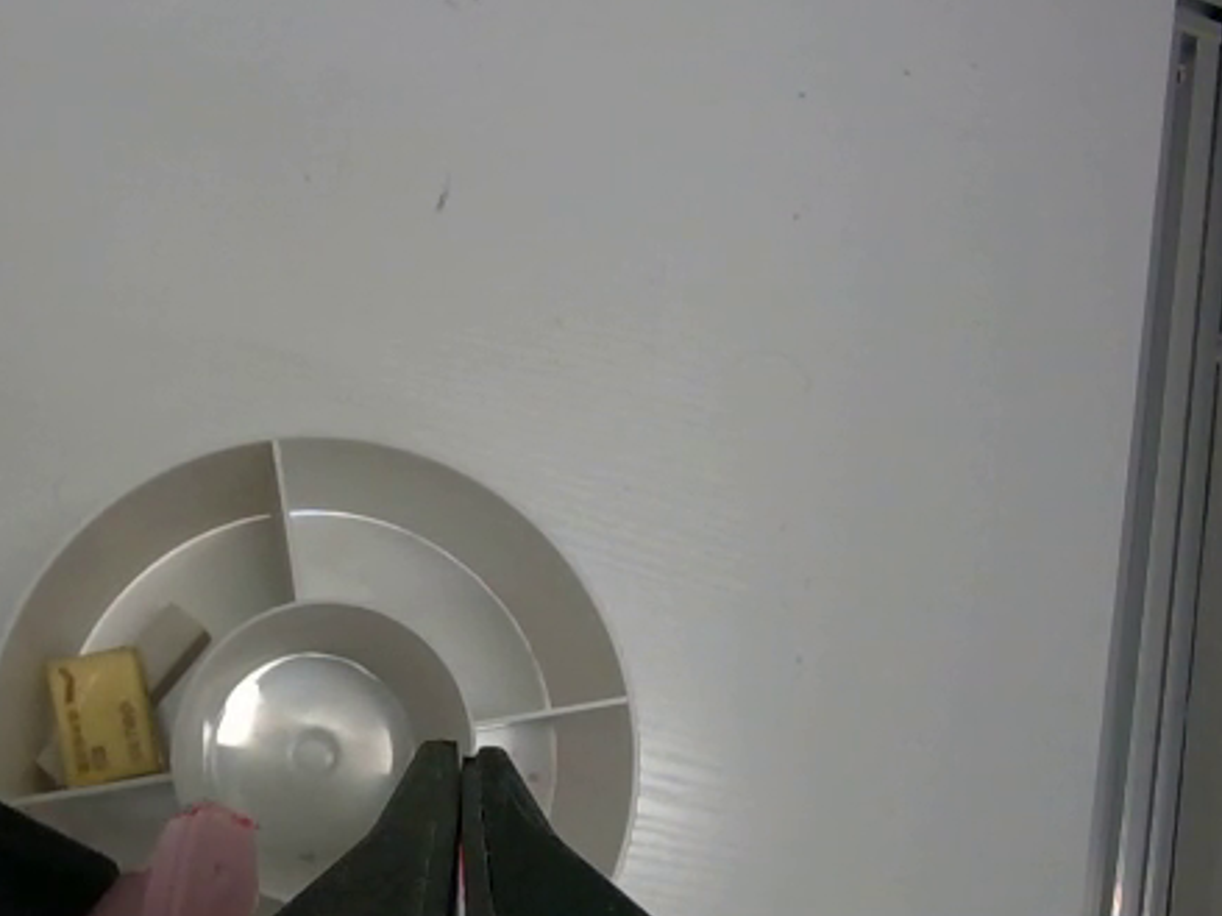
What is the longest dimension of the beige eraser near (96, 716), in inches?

1.2 inches end to end.

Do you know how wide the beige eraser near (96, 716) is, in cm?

Approximately 2.1 centimeters.

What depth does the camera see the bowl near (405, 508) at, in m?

Estimated at 0.266 meters.

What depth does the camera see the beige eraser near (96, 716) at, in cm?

It's roughly 26.1 centimeters from the lens.

